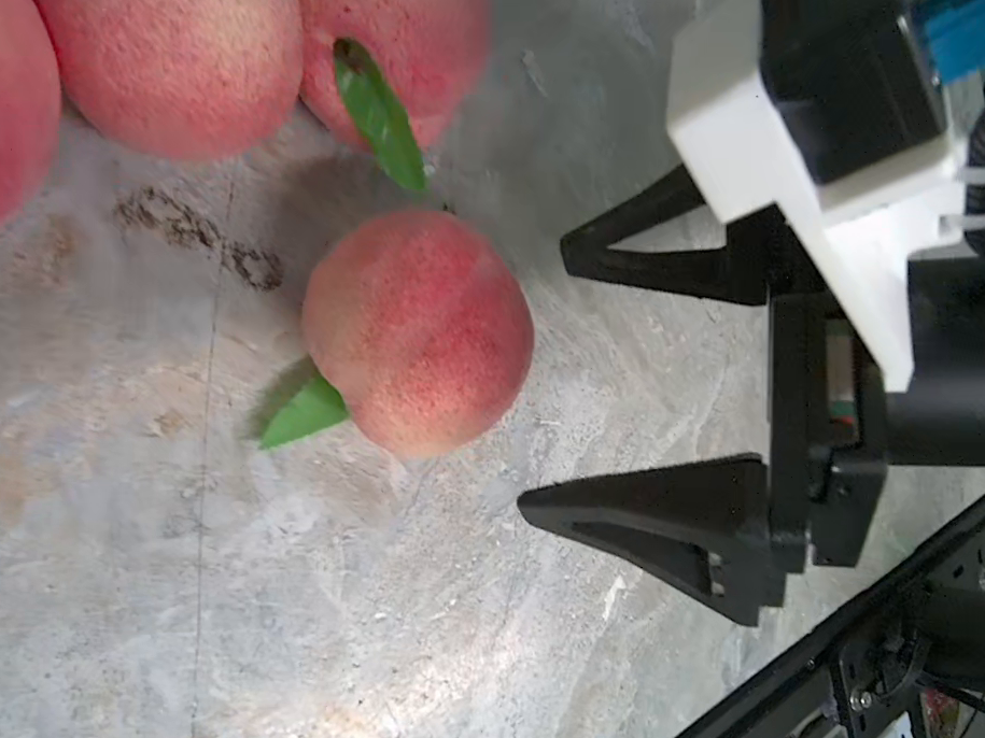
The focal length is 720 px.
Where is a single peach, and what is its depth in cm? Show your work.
Location: (417, 332)
Endpoints: (336, 387), (509, 270)
Size in pixels = √((509 - 336)² + (387 - 270)²) = 209 px
True size ≈ 7.0 cm
Distance = focal length · true size / size in pixels = 720 · 7.0 / 209 = 24.1 cm
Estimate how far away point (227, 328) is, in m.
0.27
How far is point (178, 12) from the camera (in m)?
0.20
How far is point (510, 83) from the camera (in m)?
0.33
